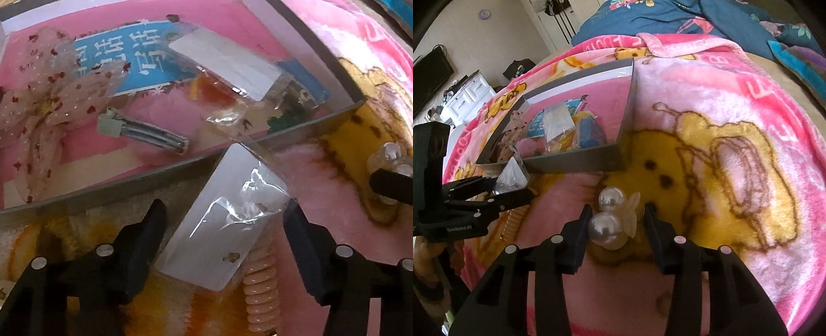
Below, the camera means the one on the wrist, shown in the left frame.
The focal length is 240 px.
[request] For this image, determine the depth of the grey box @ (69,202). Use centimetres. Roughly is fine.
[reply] Close to 10 centimetres.
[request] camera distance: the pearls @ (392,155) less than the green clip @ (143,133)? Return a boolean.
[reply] false
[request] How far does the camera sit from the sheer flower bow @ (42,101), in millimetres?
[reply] The depth is 115 millimetres.
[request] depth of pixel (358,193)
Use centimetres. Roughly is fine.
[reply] Approximately 15 centimetres.
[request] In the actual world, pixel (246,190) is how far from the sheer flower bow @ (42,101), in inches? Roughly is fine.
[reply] Estimated: 5 inches.
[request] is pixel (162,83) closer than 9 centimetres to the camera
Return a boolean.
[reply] false
